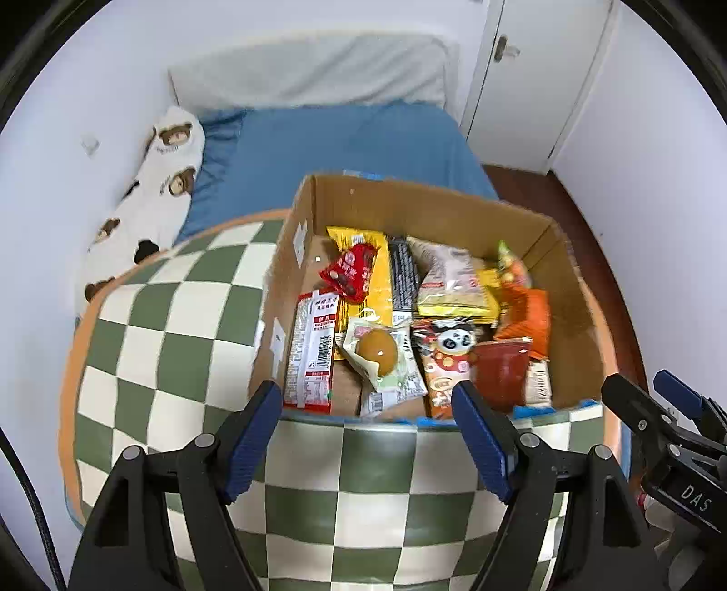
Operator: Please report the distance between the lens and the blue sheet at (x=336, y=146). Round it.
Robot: Around 100 cm
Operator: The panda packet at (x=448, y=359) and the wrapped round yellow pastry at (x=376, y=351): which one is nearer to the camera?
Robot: The wrapped round yellow pastry
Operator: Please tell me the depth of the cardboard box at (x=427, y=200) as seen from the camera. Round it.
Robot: Around 31 cm
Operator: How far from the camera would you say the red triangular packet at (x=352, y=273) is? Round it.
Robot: Around 27 cm
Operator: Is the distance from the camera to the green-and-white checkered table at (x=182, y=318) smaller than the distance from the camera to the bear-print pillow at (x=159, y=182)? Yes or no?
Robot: Yes
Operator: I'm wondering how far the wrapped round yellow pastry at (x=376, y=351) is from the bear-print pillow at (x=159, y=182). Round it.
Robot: Around 114 cm
